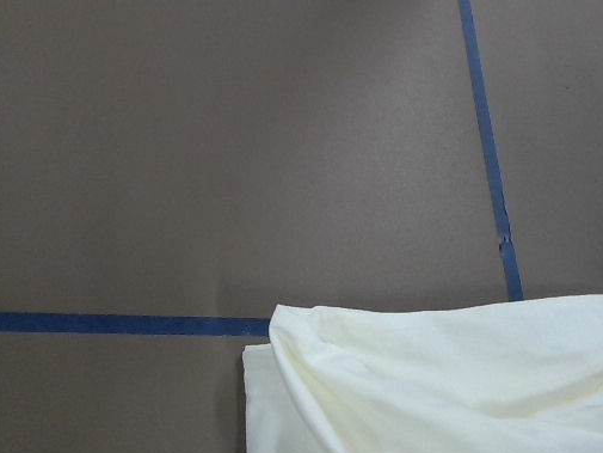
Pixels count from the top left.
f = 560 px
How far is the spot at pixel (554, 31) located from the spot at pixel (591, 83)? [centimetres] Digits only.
5.1
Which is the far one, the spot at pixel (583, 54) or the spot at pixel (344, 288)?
spot at pixel (583, 54)
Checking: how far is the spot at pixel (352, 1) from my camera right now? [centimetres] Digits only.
41.0
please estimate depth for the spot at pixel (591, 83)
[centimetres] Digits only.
42.6
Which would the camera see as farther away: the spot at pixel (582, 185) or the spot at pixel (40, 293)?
spot at pixel (582, 185)
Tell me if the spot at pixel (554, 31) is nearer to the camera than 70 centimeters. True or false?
true
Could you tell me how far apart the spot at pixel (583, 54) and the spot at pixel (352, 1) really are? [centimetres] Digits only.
18.8
